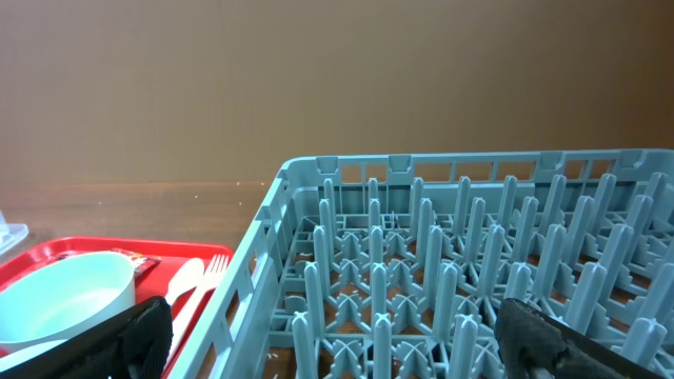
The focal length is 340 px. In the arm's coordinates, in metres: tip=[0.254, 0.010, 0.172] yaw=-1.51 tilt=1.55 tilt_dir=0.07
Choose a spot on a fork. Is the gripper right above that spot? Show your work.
Fork: pixel (181, 319)
Spot straight below the gripper: below the picture
Offset right in the picture ≈ -0.157 m
Offset up in the picture ≈ 0.169 m
Picture right, in the arm's axes = (cos(yaw), sin(yaw)) = (cos(-1.51), sin(-1.51)) = (0.061, -0.998)
Picture up, in the arm's axes = (-sin(yaw), cos(yaw)) = (0.998, 0.061)
Move = offset right × picture right + offset up × picture up = -0.157 × (0.061, -0.998) + 0.169 × (0.998, 0.061) = (0.159, 0.167) m
Goal = tip + move = (0.254, 0.010) + (0.159, 0.167) = (0.413, 0.177) m
Distance to move = √(0.159² + 0.167²) = 0.231 m
Lined up (within 0.02 m)? 0.231 ≥ 0.02, so no
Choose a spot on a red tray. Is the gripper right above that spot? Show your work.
Red tray: pixel (176, 252)
Spot straight below the gripper: below the picture
Offset right in the picture ≈ -0.214 m
Offset up in the picture ≈ 0.286 m
Picture right, in the arm's axes = (cos(yaw), sin(yaw)) = (cos(-1.51), sin(-1.51)) = (0.061, -0.998)
Picture up, in the arm's axes = (-sin(yaw), cos(yaw)) = (0.998, 0.061)
Move = offset right × picture right + offset up × picture up = -0.214 × (0.061, -0.998) + 0.286 × (0.998, 0.061) = (0.272, 0.231) m
Goal = tip + move = (0.254, 0.010) + (0.272, 0.231) = (0.526, 0.241) m
Distance to move = √(0.272² + 0.231²) = 0.357 m
Lined up (within 0.02 m)? 0.357 ≥ 0.02, so no
